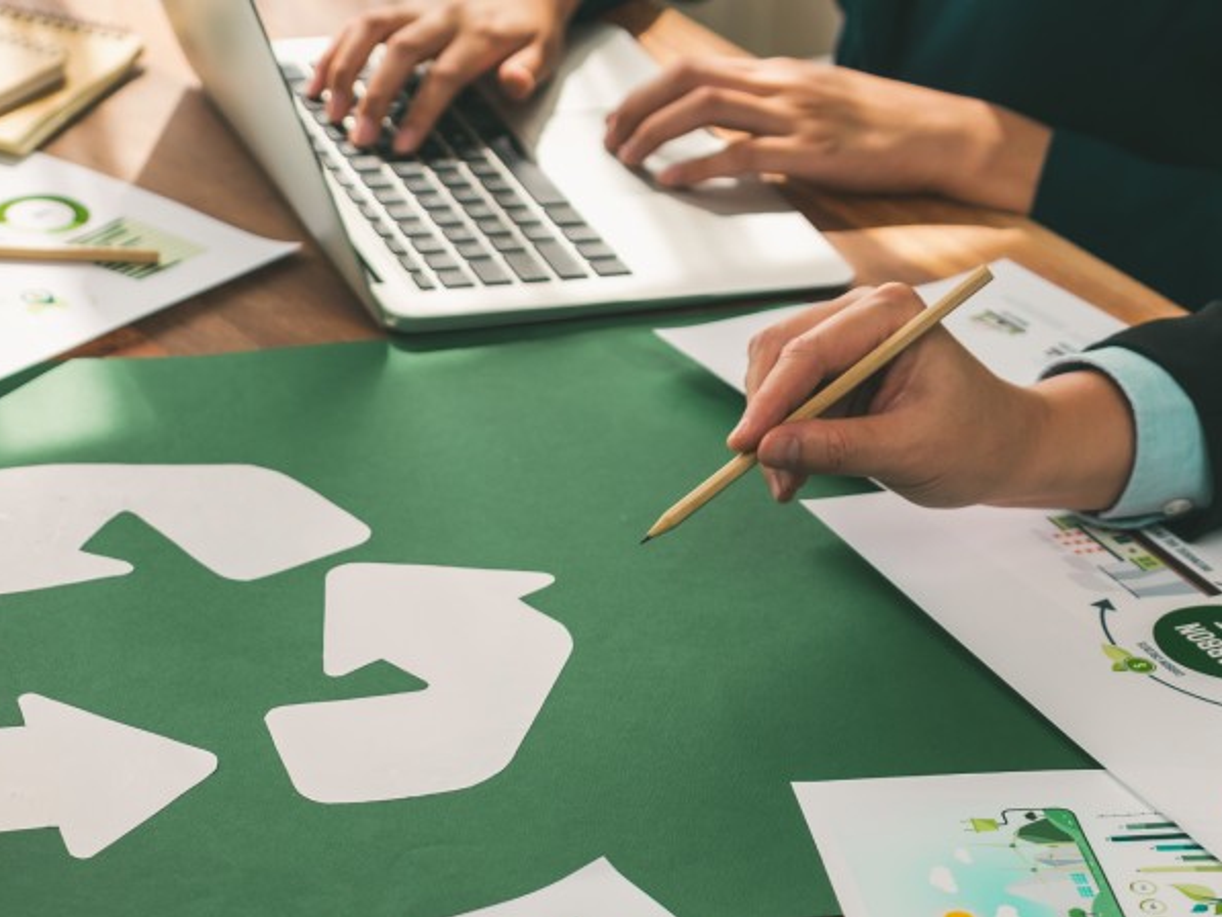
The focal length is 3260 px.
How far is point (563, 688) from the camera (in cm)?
125.9
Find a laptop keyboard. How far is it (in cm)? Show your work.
Pixel: (461, 199)
Edge pixels: (281, 68), (625, 273)
Size in pixels = √((625 - 281)² + (273 - 68)²) = 400 px
Physical size ≈ 19.6 cm
Distance = focal length · physical size / size in pixels = 3260 · 19.6 / 400 = 159.7 cm
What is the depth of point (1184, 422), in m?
1.390
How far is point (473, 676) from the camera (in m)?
1.262
